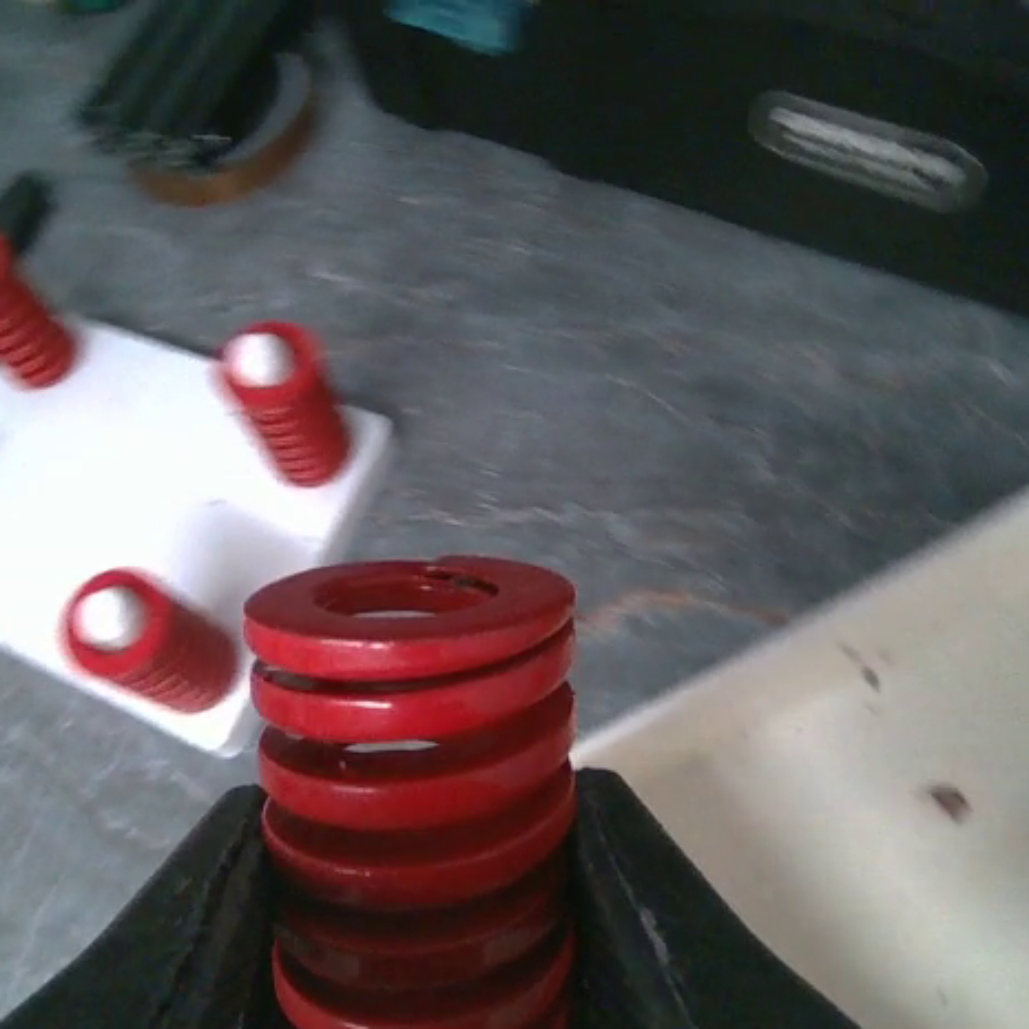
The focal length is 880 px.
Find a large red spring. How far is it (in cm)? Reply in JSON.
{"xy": [412, 695], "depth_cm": 7.5}
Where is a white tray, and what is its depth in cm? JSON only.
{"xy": [884, 784], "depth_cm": 23.3}
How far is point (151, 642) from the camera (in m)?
0.219
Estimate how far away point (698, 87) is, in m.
0.259
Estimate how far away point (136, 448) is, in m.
0.308
